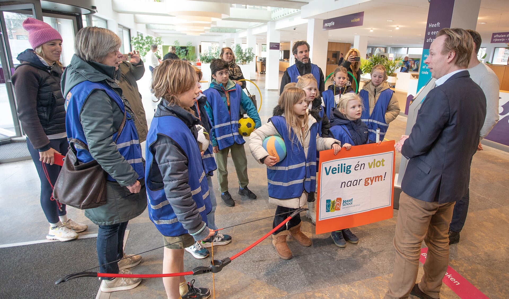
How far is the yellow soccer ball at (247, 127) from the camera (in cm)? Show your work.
Edge pixels: (246, 117), (246, 136)
True size ≈ 21.2 cm
Size in pixels = 136 − 117 = 19 px
Focal length ≈ 290 px
Distance = focal length × true size / size in pixels = 290 × 21.2 / 19 = 323.6 cm
